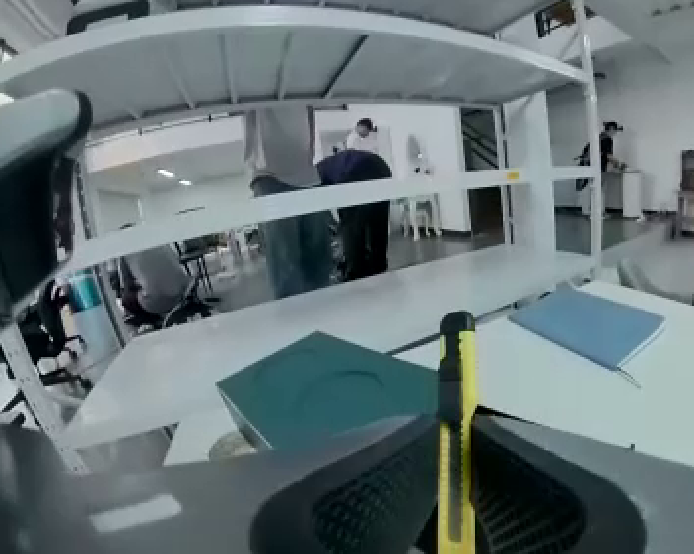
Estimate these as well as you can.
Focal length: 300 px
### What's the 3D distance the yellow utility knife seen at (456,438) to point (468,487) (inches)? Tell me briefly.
Roughly 0.8 inches.

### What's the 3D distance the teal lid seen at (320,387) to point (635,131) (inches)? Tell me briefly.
Roughly 184.7 inches.

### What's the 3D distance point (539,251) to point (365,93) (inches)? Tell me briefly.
Roughly 42.9 inches.

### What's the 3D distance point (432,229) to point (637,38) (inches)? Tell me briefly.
Roughly 137.3 inches.

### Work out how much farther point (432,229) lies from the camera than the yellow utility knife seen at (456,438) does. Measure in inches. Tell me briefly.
It's 158.5 inches deeper.

